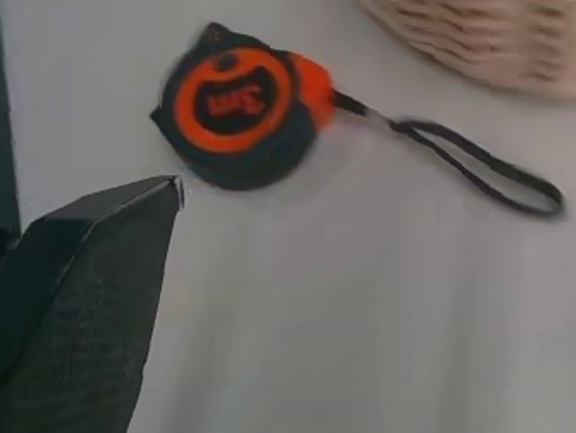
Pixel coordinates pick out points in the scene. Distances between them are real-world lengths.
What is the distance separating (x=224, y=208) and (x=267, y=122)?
43mm

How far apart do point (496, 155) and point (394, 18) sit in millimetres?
65

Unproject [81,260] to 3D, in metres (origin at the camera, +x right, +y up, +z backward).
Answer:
(-0.021, -0.004, -0.073)

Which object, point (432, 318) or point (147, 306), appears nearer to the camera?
point (147, 306)

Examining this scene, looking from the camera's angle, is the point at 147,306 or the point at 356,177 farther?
the point at 356,177

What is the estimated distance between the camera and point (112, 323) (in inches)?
3.19

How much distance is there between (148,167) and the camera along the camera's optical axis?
0.914ft

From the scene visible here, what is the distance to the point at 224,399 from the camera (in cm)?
24.3

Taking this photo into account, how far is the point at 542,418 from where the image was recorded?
21.4cm

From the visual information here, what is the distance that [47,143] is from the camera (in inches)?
12.12

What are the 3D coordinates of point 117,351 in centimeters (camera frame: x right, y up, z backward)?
(-1.9, -1.5, -8.3)

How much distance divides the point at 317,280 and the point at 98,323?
177 millimetres

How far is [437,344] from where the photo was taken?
232 mm

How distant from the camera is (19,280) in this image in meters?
0.070

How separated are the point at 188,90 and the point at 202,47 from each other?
23 millimetres

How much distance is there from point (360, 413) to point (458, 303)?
4.9 cm

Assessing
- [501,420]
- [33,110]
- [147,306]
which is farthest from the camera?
[33,110]

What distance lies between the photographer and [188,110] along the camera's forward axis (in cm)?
25.1

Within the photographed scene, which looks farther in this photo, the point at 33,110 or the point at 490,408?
the point at 33,110

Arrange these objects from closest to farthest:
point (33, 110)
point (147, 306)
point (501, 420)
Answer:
point (147, 306) → point (501, 420) → point (33, 110)

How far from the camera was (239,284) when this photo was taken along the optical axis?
25.7 cm

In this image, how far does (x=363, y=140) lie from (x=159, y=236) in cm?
17.3

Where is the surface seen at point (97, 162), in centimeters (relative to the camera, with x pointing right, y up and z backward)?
(-7.8, 2.3, -29.0)
